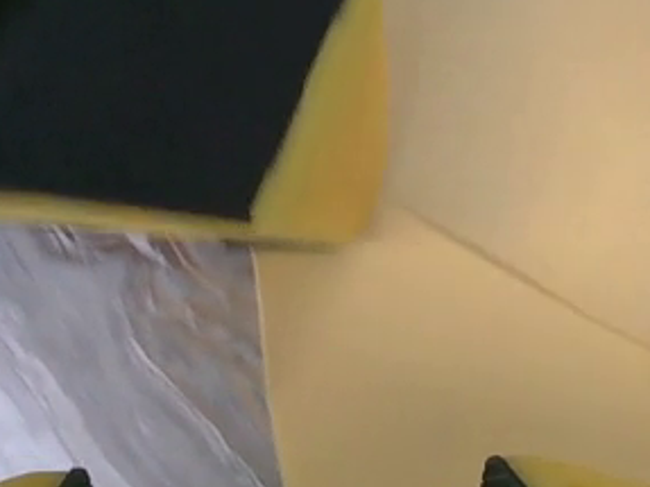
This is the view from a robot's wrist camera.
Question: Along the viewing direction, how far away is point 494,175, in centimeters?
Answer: 15.3

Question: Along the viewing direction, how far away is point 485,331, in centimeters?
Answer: 14.7

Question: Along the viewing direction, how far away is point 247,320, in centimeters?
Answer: 15.2

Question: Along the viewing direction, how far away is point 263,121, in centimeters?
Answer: 9.7

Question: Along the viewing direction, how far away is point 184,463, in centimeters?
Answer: 14.8

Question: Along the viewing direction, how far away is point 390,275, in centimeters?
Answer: 15.1

